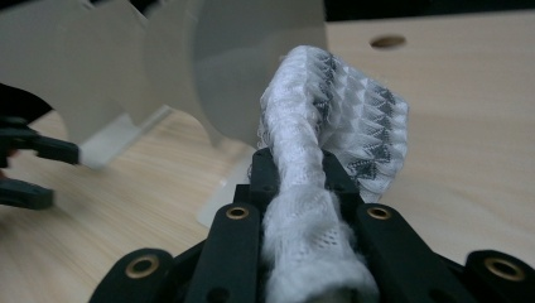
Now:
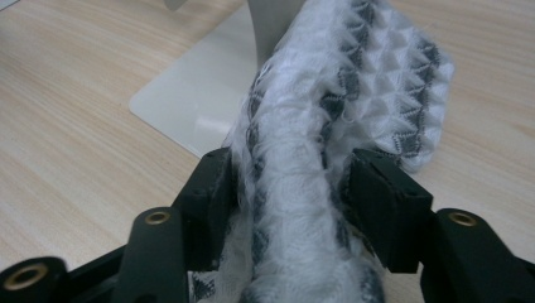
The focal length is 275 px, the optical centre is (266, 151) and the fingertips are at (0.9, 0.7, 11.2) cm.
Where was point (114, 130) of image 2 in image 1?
[187, 230]
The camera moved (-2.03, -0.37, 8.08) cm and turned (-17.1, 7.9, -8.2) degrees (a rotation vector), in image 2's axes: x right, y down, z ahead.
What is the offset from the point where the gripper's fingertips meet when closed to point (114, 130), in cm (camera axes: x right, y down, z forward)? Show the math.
Same point in image 1: (187, 230)
Lens distortion: small
Corrected for the turn = (187, 230) rotated by (17.1, -7.9, 8.2) degrees = (142, 133)
Parallax in x = 142 - 114 = 28 px
Pixels from centre = 142 - 266 = -124 px
Depth = (focal length * move right - pixels from centre * move ahead) / parallax = (275 * (-2.03) - (-124) * 8.08) / 28 = (-558.25 - (-1001.92)) / 28 = 443.67 / 28 = 15.8 cm
Right of the camera = (x - centre x) * depth / focal length = (114 - 266) * 15.8 / 275 = -8.7 cm
Down from the camera = (y - centre y) * depth / focal length = (130 - 151) * 15.8 / 275 = -1.2 cm
From the fingertips = (right, down, depth) - fingertips = (-8.7, -1.2, 15.8) - (0.9, 0.7, 11.2) = (-9.6, -1.9, 4.6) cm
Would closing now pinch that exact spot? no
